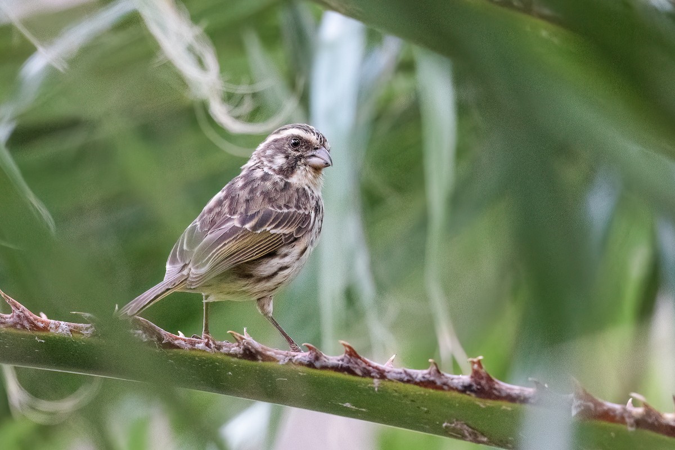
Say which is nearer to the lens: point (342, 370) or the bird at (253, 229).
Point (342, 370).

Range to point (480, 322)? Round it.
~66 cm.

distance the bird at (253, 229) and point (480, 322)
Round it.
~21 cm.

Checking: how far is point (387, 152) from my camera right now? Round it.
~67 cm.

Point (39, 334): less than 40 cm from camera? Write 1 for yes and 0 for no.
1

